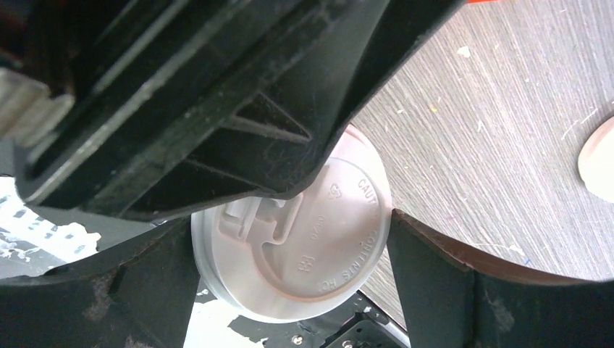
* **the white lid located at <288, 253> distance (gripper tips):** 3.3 centimeters
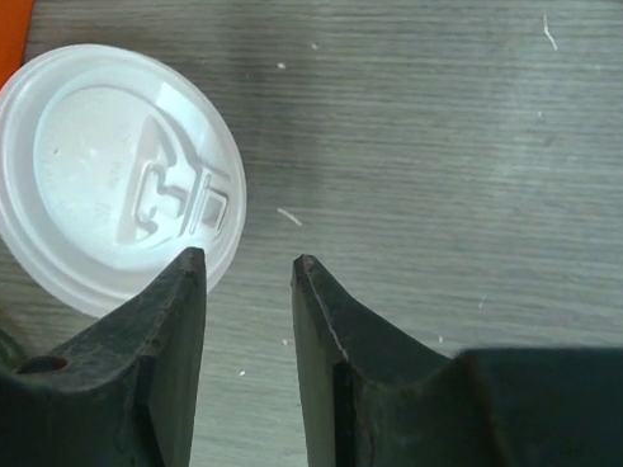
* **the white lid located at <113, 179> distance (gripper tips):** 6.4 centimeters
